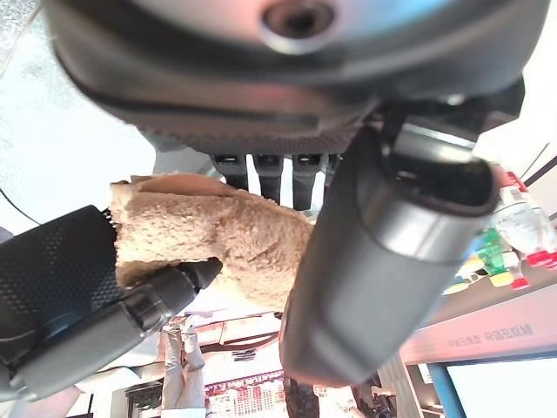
Query: In this picture, how far from the camera is point (138, 315)? Reply in plain English.
Result: The distance from the camera to point (138, 315) is 15.4 centimeters.
Query: For this image, determine the depth of point (310, 379). Reply in plain English.
Result: By my estimate, point (310, 379) is 9.8 centimeters from the camera.
Query: From the camera's point of view, which is nearer: point (147, 263) or point (83, 31)? Reply in plain English.
Result: Weighing point (147, 263) against point (83, 31) for camera distance, the nearer is point (83, 31).
Query: How much extra distance from the camera does point (90, 332) have compared with point (135, 114)? Reply in plain English.
Result: Along the optical axis, point (90, 332) lies beyond point (135, 114) by 9.0 centimeters.
Query: What depth does the camera see point (326, 269) at? Reply in plain English.
Result: The camera is separated from point (326, 269) by 7.5 centimeters.
Query: In three-dimensional space, how far apart are point (326, 269) and point (135, 114)? Reply in plain English.
Result: The distance separating point (326, 269) and point (135, 114) is roughly 6.3 centimeters.
Query: Give an estimate of the distance between point (90, 332) and point (147, 263). Reply in plain English.
Result: The vector from point (90, 332) to point (147, 263) has a length of 5.1 centimeters.
